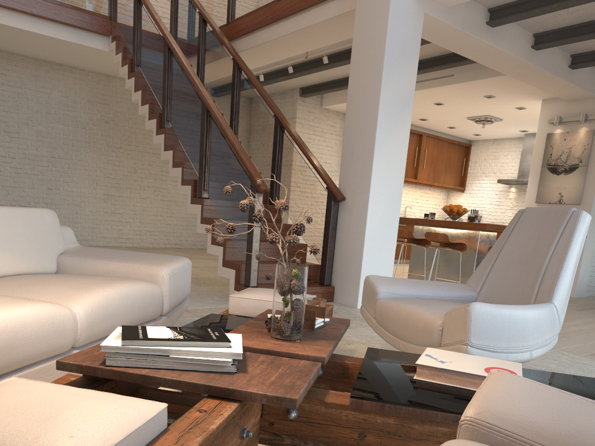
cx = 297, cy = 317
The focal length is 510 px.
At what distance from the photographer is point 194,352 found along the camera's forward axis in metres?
1.43

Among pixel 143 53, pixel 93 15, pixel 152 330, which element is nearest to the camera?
pixel 152 330

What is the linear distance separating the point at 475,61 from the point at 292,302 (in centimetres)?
598

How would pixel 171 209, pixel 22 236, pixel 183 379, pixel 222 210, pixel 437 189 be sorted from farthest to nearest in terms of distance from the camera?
1. pixel 437 189
2. pixel 171 209
3. pixel 222 210
4. pixel 22 236
5. pixel 183 379

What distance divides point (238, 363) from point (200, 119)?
4.33 meters

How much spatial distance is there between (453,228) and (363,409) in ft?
17.9

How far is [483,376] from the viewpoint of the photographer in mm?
1588

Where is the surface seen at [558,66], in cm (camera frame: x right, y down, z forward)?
(315, -303, 612)

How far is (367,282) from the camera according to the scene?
301 centimetres

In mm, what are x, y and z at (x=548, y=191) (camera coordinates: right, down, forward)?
(3711, -1858, 7498)

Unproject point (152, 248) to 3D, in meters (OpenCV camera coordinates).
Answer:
(-2.67, -1.26, 9.32)

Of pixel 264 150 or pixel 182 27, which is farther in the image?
pixel 182 27

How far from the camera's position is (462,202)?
38.7ft

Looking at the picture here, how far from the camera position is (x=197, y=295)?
485cm

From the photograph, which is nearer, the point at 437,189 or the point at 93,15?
the point at 93,15

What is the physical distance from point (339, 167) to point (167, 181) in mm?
3302

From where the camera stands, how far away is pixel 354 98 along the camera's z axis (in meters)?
4.77

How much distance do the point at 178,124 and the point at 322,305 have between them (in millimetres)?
4243

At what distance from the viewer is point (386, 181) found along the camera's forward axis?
478 cm

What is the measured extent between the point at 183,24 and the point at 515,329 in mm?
7114

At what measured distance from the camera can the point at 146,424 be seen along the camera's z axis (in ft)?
3.40

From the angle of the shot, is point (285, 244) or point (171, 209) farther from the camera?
point (171, 209)

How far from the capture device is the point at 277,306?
182cm
